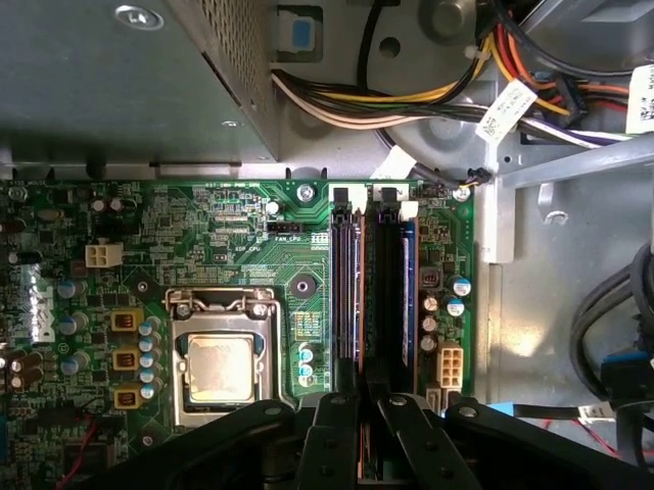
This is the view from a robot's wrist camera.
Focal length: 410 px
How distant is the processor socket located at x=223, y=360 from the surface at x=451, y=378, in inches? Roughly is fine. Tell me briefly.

They're about 4 inches apart.

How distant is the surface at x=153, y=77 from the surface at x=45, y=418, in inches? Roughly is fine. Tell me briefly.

They're about 7 inches apart.

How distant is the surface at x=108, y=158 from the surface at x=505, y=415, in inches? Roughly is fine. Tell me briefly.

They're about 7 inches apart.

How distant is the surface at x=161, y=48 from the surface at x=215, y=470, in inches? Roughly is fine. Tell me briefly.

They're about 3 inches apart.

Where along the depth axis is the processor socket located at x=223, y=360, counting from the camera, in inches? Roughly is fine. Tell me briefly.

That's 7 inches.

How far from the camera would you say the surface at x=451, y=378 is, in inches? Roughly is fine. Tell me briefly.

Roughly 7 inches.

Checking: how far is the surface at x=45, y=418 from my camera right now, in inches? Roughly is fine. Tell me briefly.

Roughly 8 inches from the viewpoint.

